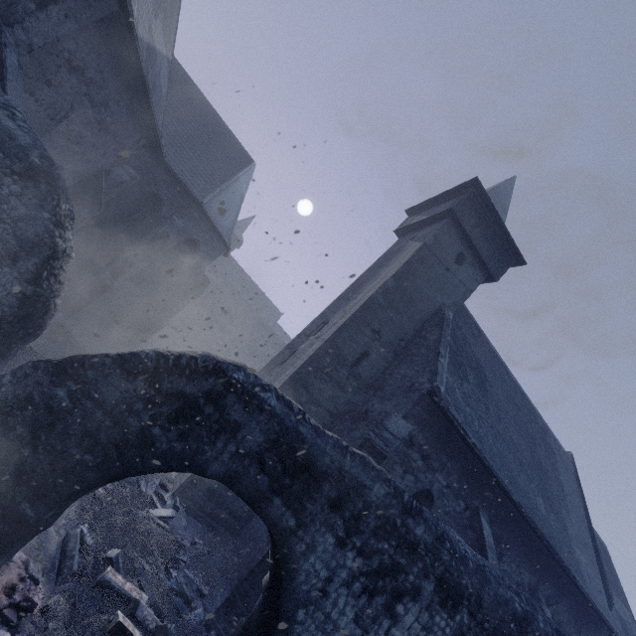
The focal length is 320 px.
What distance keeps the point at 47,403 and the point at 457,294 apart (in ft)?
42.4

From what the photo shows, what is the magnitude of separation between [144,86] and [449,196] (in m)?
11.9

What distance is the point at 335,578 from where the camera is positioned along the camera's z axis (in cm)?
405

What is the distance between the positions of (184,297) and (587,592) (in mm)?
19998

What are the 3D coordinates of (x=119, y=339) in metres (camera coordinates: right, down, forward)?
(-9.22, 0.99, 14.80)

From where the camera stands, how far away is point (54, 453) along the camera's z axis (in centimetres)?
327

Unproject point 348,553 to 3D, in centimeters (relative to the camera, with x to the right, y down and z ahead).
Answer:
(39, 304, 412)

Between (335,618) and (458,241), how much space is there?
41.1 feet

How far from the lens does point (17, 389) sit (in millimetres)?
3213

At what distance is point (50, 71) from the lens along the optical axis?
707 cm

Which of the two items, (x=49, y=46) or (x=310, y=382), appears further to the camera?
(x=310, y=382)

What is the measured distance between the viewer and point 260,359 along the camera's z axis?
107 ft

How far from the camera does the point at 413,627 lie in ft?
14.3

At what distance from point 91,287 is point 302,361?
8.81 meters

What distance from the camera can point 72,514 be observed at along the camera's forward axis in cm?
546

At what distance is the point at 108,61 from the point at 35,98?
1.95 metres

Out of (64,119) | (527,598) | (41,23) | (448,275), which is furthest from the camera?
(448,275)

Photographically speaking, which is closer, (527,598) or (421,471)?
(527,598)

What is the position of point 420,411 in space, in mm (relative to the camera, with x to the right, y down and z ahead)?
(2979, 2720, 9211)

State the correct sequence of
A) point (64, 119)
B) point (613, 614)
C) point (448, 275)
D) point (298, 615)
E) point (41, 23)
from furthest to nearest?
point (613, 614) > point (448, 275) > point (64, 119) > point (41, 23) > point (298, 615)

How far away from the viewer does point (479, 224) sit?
42.7 ft

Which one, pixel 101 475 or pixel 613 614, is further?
pixel 613 614

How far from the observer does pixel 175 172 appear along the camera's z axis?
14180 millimetres
